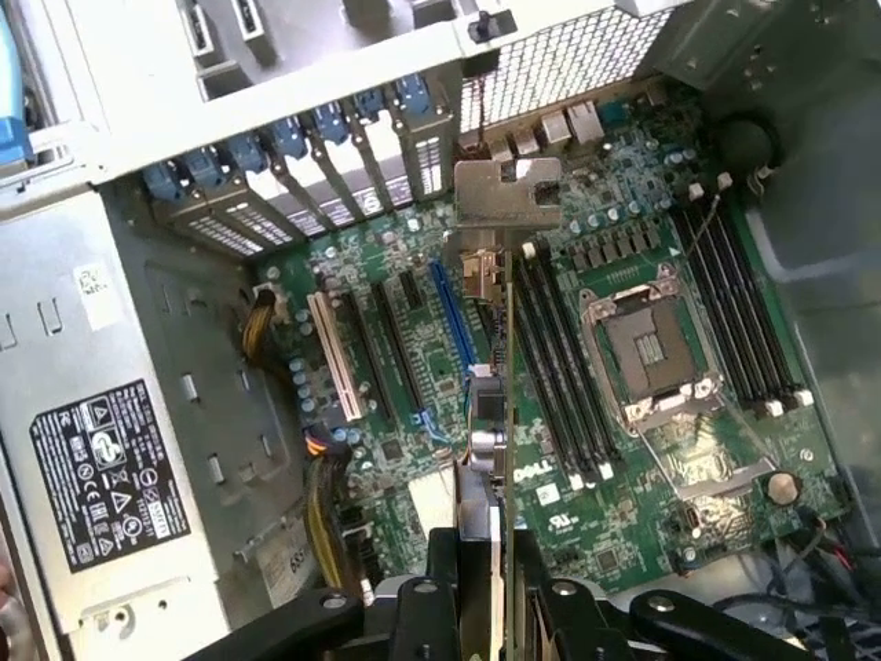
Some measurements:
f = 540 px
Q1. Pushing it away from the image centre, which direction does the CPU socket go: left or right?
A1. Right

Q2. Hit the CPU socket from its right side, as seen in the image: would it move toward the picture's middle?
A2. Yes

